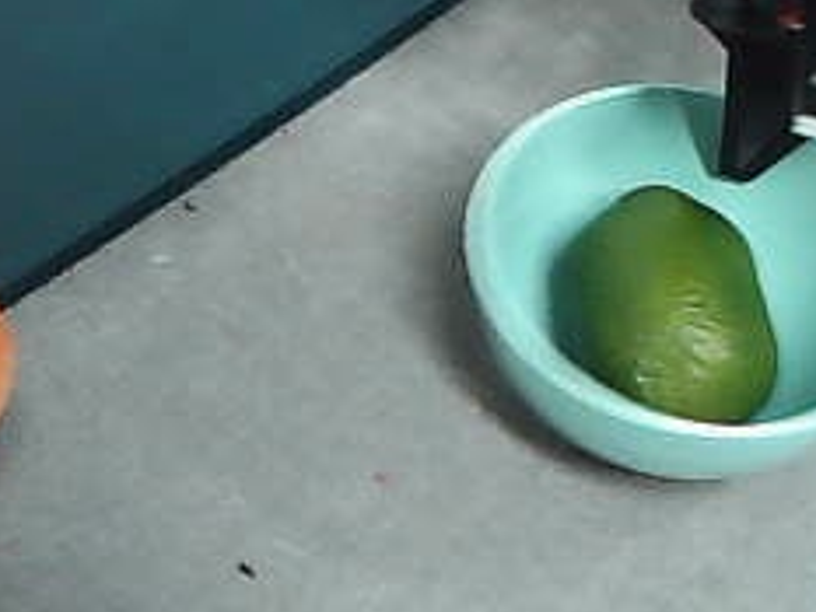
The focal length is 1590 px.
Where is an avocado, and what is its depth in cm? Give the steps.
Pixel: (674, 302)
Opposite edges: (576, 315), (761, 300)
Apparent span = sqrt((761 - 576)^2 + (315 - 300)^2) = 186 px
Physical span: about 5.1 cm
Depth = focal length * physical span / apparent span = 1590 * 5.1 / 186 = 43.6 cm
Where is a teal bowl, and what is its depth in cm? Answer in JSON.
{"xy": [544, 368], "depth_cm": 40.8}
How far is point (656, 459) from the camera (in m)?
0.410
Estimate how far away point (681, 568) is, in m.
0.427
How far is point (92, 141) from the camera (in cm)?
49.3
